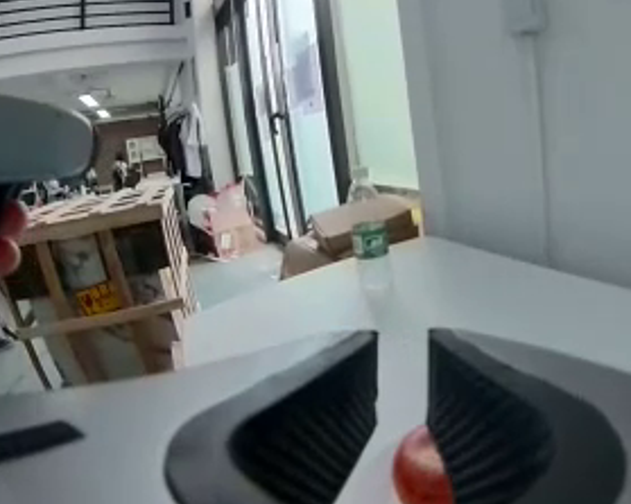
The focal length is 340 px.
Operator: Need depth of the spot at 326,1 from the camera.
[1] 3084 mm
[2] 4420 mm
[3] 2152 mm
[4] 1502 mm
Robot: 4
Operator: Need depth of the spot at 541,102 from the camera.
[1] 908 mm
[2] 511 mm
Robot: 2
Operator: Need depth of the spot at 480,308 from the camera.
[1] 1065 mm
[2] 505 mm
Robot: 2
